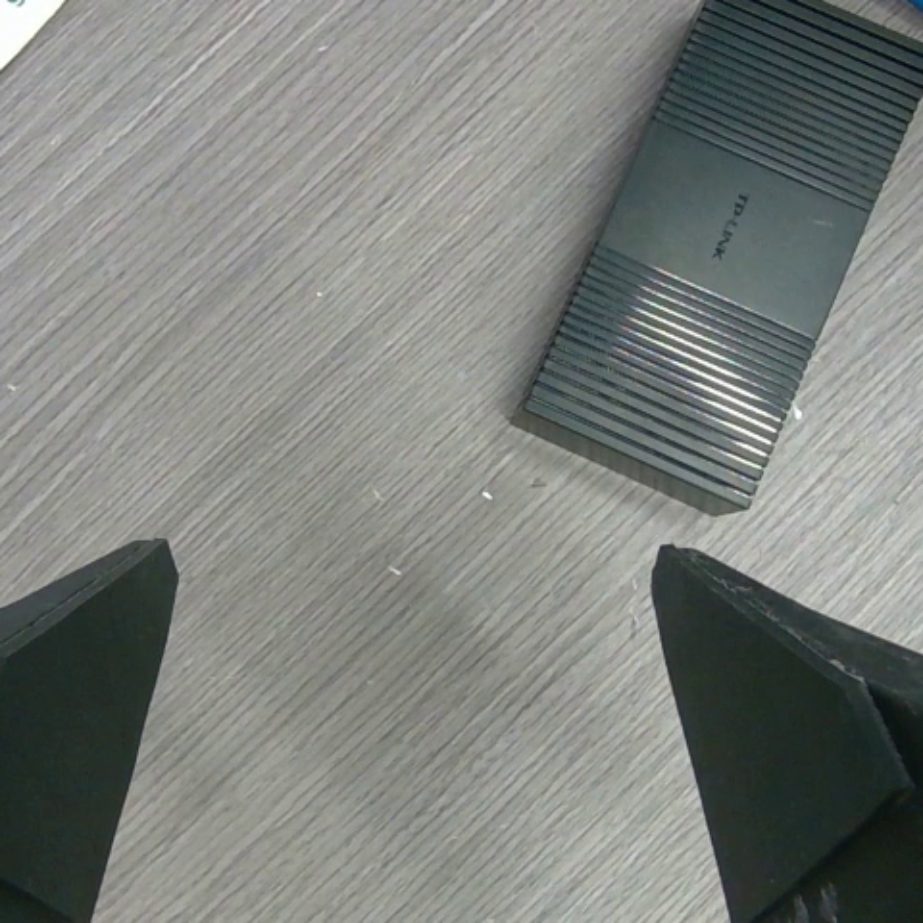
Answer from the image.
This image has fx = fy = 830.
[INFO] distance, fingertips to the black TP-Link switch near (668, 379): 4.2 inches.
